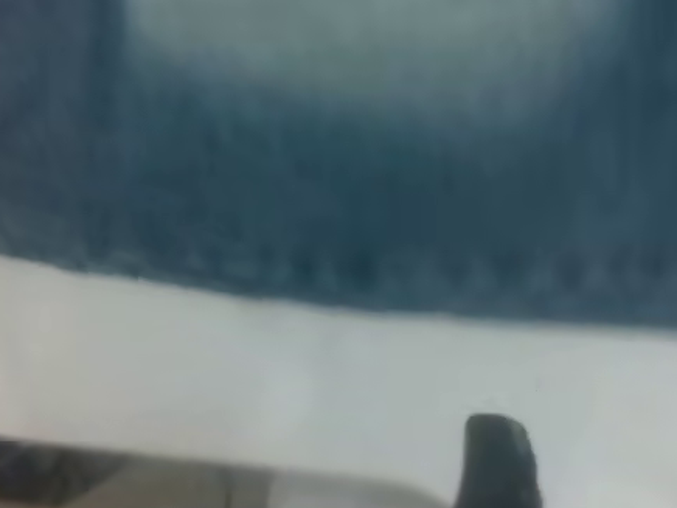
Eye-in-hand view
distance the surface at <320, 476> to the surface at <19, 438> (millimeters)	148
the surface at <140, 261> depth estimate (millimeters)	356
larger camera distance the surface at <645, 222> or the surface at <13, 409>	surface at <13, 409>
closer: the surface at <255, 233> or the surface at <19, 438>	surface at <255, 233>
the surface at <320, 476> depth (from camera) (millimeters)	338
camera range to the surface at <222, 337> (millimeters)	346
